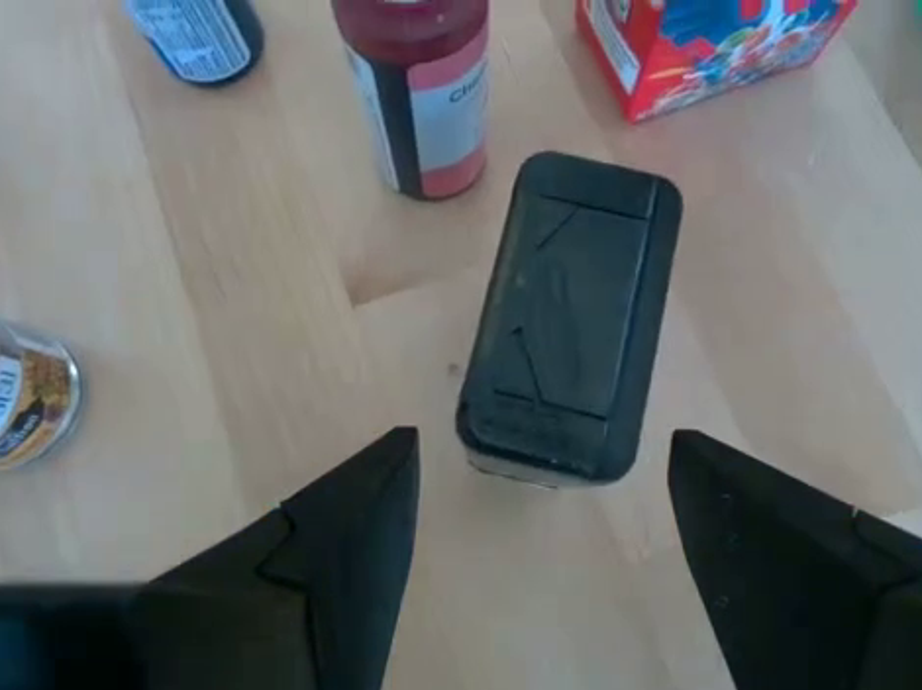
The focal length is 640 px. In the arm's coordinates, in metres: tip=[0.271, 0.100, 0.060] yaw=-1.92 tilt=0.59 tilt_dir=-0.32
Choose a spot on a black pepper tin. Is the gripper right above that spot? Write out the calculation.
Black pepper tin: pixel (567, 338)
Spot straight below the gripper: (553, 456)
Gap right in the picture ≈ 0.002 m
Gap up in the picture ≈ 0.020 m
Picture right, in the arm's axes = (cos(yaw), sin(yaw)) = (cos(-1.92), sin(-1.92)) = (-0.342, -0.940)
Picture up, in the arm's axes = (-sin(yaw), cos(yaw)) = (0.940, -0.342)
Move = gap right × picture right + gap up × picture up = 0.002 × (-0.342, -0.940) + 0.020 × (0.940, -0.342) = (0.018, -0.009) m
Goal = tip + move = (0.271, 0.100) + (0.018, -0.009) = (0.289, 0.091) m
Length of the move = √(0.018² + (-0.009)²) = 0.02012 m
Lined up (within 0.02 m)? 0.02012 ≥ 0.02, so no
